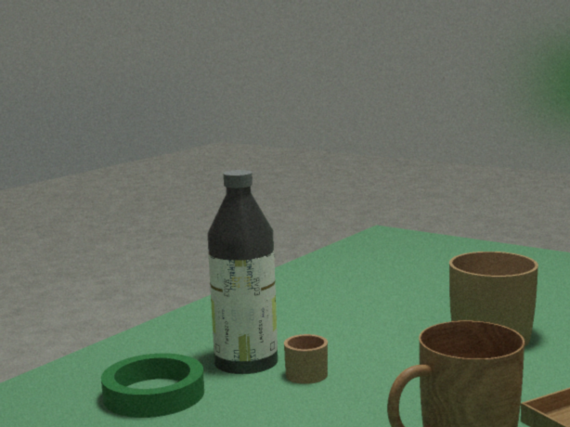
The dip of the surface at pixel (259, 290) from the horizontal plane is 90°.
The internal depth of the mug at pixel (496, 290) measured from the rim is 8.6 cm.
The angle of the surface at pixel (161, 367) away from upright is 0°.
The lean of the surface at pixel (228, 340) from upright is 0°.
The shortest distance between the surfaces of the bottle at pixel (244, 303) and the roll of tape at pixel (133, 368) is 3.3 cm.
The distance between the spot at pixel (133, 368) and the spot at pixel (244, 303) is 13.4 cm.
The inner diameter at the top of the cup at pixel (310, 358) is 3.8 cm.
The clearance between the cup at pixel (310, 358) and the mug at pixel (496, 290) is 16.1 cm.
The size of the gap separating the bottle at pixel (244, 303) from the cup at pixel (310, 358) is 2.0 cm.
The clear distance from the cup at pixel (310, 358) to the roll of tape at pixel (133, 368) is 8.6 cm.
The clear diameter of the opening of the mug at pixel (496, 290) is 9.1 cm.
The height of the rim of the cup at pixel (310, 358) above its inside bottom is 3.1 cm.
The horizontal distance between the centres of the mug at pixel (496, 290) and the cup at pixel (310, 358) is 23.1 cm.
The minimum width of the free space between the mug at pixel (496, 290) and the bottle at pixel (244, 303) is 19.9 cm.
